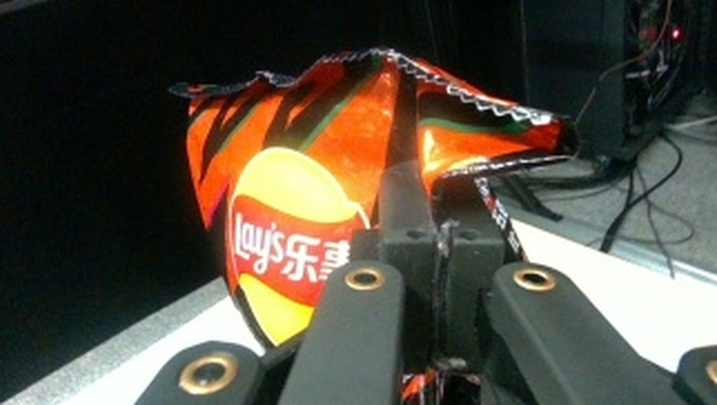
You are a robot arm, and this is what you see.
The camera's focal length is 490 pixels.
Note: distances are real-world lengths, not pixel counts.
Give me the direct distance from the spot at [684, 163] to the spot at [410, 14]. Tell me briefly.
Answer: It comes to 1.034 m.
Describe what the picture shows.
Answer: A black gripper holds an orange and black Lay's bag over a white surface, with dark equipment and cables in the background.
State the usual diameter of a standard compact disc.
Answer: 12 centimetres
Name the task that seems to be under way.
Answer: Picking up a bag of chips
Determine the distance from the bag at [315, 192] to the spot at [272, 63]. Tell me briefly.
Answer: They're about 1.135 m apart.
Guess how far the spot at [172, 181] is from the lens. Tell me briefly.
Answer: I'd estimate 1.152 m.
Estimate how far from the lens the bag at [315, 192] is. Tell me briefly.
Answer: It's roughly 0.132 m from the lens.
